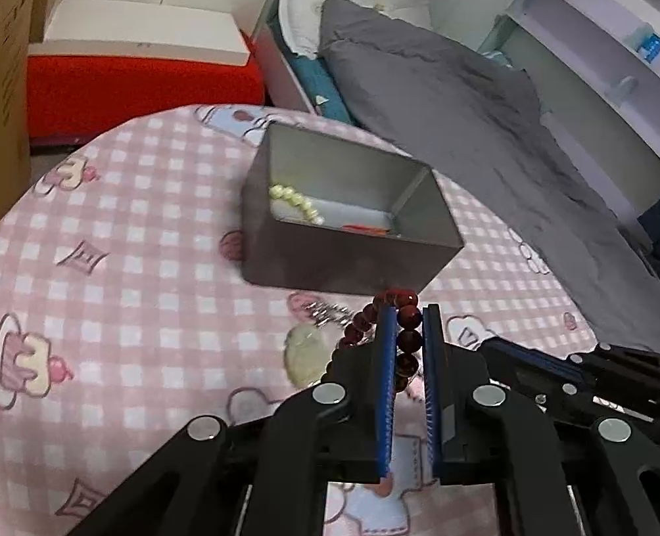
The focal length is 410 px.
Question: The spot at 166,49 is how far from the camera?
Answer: 93.9 cm.

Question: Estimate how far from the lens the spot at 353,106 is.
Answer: 99.4 cm.

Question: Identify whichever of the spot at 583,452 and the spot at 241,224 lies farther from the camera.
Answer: The spot at 241,224.

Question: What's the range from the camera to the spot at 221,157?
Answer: 32.3 cm.

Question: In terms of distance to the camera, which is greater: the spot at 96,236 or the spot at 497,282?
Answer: The spot at 497,282.

